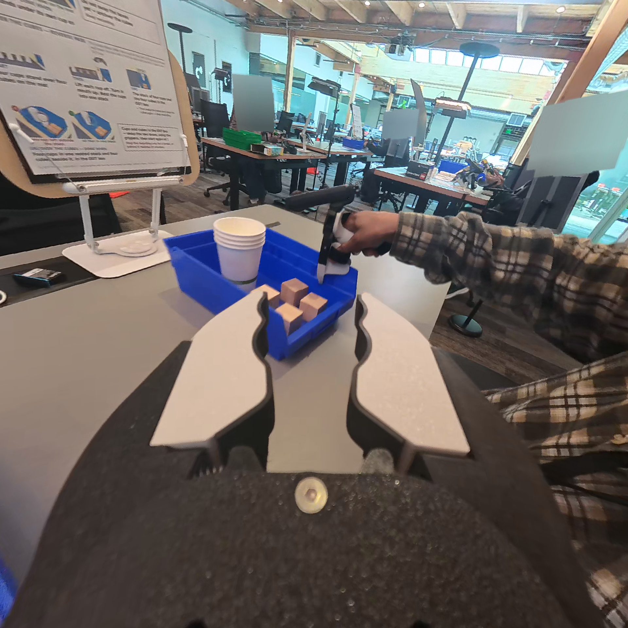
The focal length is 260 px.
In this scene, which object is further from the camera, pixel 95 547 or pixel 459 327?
pixel 459 327

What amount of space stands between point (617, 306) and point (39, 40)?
843 millimetres

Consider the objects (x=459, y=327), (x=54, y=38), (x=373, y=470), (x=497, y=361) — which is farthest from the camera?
(x=459, y=327)

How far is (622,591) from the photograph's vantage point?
19.3 cm

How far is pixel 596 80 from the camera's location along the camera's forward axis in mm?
4708

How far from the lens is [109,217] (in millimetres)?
1272

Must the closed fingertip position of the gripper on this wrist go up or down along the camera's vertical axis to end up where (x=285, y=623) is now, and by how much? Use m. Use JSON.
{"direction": "down", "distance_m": 0.052}

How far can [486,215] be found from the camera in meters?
1.890

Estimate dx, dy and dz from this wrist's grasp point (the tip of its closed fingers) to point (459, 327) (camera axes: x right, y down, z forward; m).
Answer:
(1.041, 0.107, 1.746)

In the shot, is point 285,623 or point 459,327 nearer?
point 285,623

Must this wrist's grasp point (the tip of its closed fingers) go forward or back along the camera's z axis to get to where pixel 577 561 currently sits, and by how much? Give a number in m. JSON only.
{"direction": "back", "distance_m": 0.098}

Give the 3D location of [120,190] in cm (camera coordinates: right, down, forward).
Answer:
(-35.3, -22.6, 48.2)

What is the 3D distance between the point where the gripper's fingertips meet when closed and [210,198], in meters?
3.816

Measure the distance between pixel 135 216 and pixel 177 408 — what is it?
10.317ft

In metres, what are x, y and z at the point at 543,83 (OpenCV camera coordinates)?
(4.227, -4.245, 4.854)

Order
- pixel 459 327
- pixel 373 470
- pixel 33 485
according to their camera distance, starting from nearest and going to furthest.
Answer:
pixel 373 470 < pixel 33 485 < pixel 459 327

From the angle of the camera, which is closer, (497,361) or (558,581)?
(558,581)

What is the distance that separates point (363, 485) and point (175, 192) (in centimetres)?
403.3

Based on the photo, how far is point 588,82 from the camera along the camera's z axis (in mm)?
2616

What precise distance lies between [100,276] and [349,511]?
0.622 m

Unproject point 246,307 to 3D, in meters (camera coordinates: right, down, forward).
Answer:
(-0.028, -0.003, 0.110)

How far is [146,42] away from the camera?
463 mm

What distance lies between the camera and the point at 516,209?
1.826m

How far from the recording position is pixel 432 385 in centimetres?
7.7

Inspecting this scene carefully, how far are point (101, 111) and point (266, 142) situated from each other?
2.578 meters

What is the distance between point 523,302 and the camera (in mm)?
423

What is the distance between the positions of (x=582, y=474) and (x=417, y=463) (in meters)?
0.317
